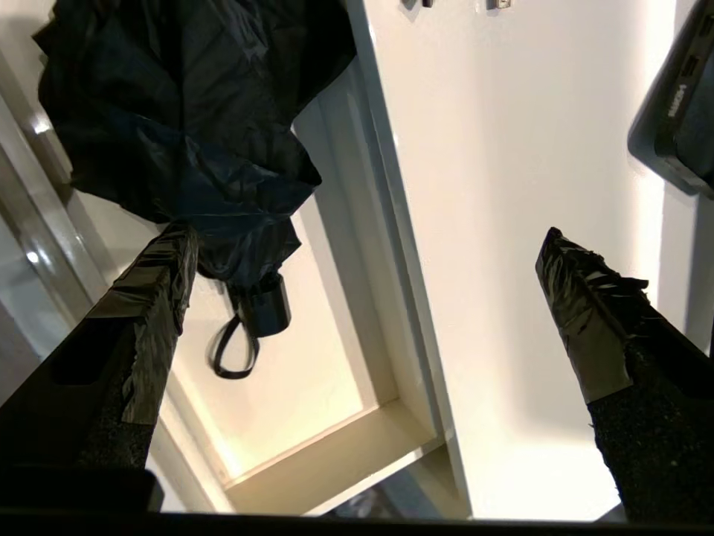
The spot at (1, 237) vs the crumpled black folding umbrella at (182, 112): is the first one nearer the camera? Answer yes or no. Yes.
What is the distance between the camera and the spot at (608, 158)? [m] 0.311 m.
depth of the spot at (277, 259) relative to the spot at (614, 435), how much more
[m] 0.227 m.
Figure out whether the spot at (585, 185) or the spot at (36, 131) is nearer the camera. The spot at (36, 131).
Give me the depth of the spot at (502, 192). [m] 0.278 m.
